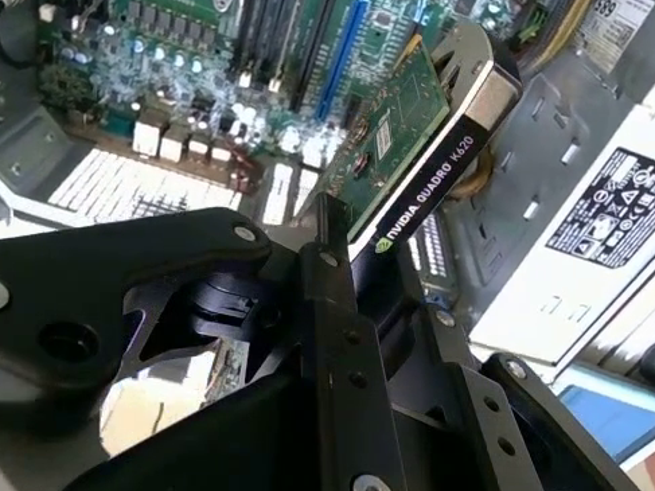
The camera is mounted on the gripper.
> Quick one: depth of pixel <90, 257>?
8.2 cm
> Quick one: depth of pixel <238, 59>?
37.8 cm
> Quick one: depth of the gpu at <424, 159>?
12.6 cm
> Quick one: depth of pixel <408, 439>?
8.1 cm
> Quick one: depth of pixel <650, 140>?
25.3 cm
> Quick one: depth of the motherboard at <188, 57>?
38.2 cm
